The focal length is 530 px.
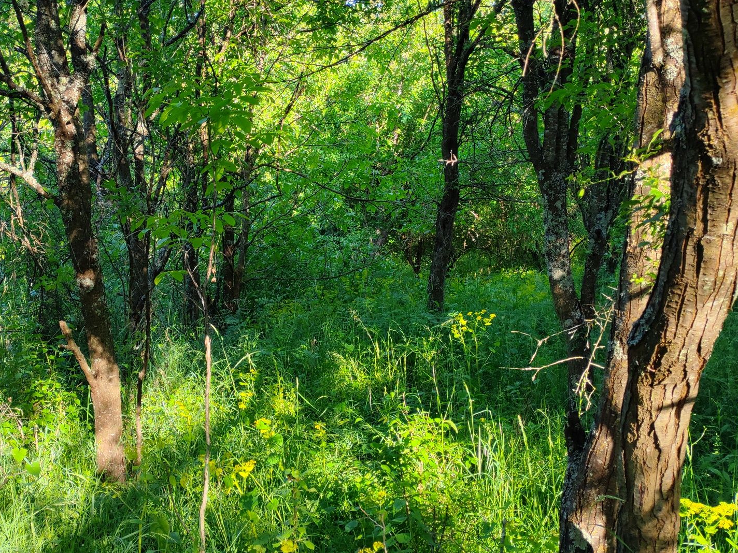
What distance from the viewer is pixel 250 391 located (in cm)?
455

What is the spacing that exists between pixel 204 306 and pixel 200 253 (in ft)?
14.4

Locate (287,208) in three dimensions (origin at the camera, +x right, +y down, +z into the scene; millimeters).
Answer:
(-1175, -986, 7582)

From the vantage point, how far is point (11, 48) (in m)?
4.33

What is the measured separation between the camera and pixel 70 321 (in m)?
6.09

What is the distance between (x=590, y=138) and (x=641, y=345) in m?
4.42

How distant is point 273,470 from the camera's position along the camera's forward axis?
3394 millimetres

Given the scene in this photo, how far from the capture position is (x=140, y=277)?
4.91m

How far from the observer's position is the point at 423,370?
479 centimetres

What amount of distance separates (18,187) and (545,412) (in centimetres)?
558

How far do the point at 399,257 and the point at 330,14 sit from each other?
240 inches

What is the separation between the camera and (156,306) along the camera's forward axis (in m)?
6.77

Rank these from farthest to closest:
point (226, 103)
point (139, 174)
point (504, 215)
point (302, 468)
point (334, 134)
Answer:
point (504, 215) → point (334, 134) → point (139, 174) → point (302, 468) → point (226, 103)

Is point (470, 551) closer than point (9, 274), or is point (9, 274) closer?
point (470, 551)

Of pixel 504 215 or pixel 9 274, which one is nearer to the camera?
pixel 9 274

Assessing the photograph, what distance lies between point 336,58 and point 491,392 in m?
4.99

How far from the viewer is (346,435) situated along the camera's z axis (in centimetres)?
374

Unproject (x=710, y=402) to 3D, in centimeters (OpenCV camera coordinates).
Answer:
(253, 93, 414)

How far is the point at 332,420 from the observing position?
13.1 ft

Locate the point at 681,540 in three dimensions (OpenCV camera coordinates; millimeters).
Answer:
(1516, 1281, 2743)

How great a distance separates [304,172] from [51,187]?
3053 mm

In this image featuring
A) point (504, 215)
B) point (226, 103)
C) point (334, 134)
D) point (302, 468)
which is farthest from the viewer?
point (504, 215)

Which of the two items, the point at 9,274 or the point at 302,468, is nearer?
the point at 302,468
